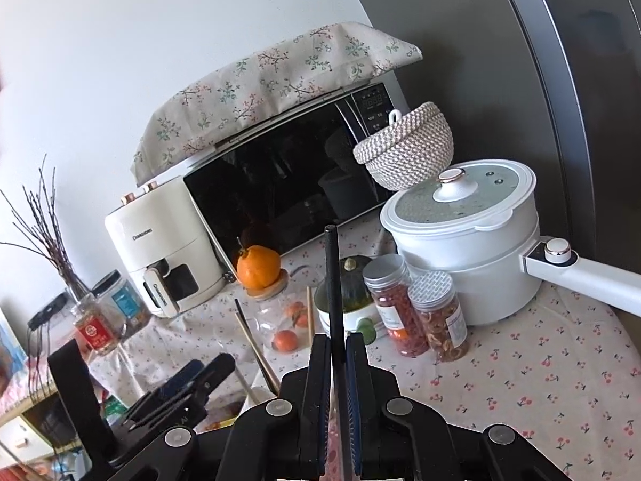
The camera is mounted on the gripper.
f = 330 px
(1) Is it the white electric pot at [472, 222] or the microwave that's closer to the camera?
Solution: white electric pot
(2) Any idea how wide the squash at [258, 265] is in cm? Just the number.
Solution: 7.7
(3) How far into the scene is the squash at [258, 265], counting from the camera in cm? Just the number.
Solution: 53.4
